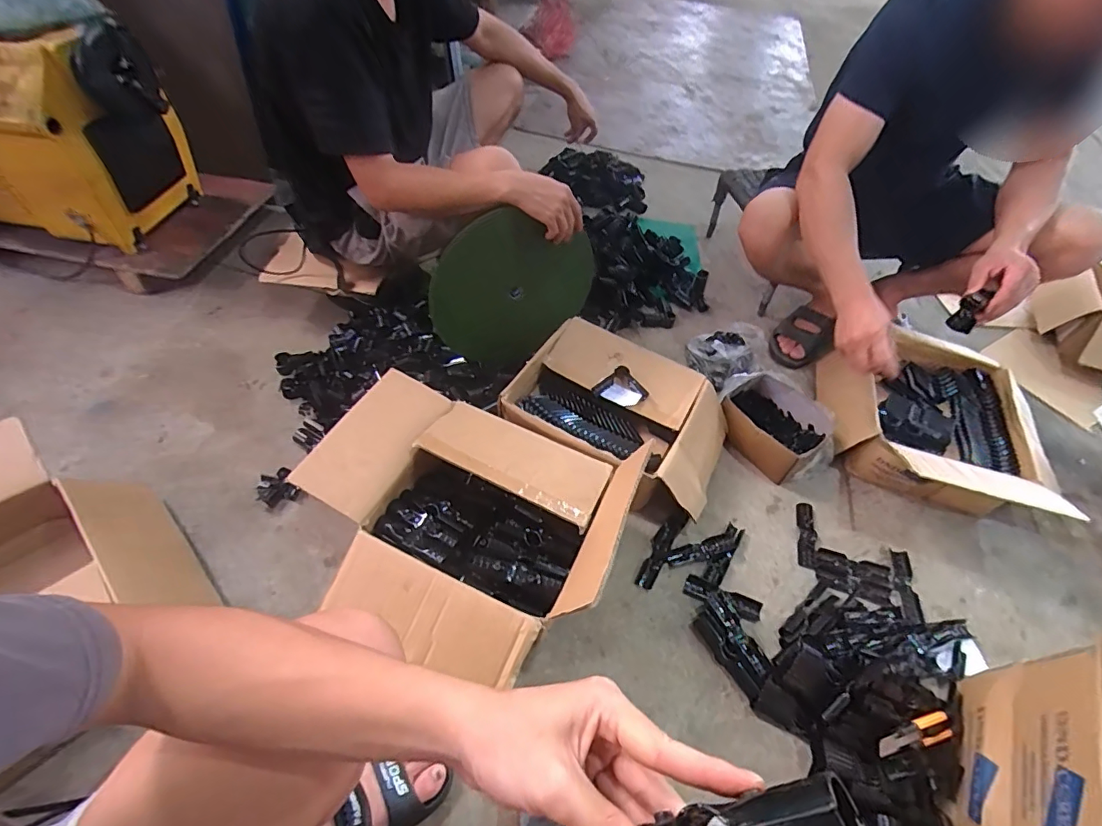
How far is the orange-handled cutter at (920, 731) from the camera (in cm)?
70.0
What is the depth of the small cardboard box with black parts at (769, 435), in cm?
105.2
